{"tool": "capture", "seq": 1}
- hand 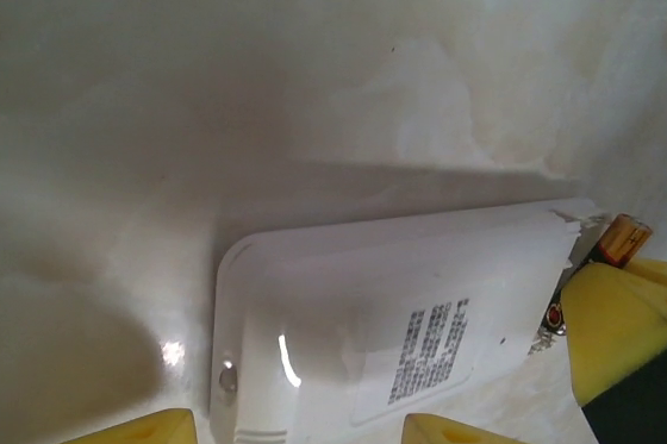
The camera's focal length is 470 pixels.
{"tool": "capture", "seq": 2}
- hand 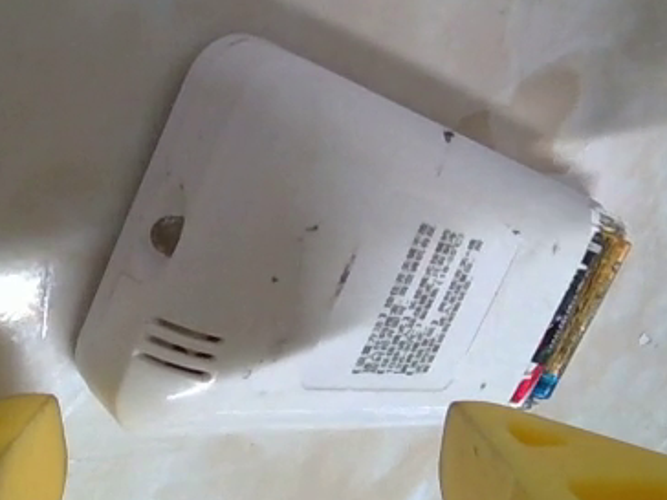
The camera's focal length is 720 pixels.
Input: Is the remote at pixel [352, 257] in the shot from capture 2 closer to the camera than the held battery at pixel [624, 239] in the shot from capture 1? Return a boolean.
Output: True
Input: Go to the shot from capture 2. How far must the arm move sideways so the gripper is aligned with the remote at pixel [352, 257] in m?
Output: 0.014 m to the right.
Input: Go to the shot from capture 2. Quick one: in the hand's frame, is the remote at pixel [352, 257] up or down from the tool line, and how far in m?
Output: 0.017 m up.
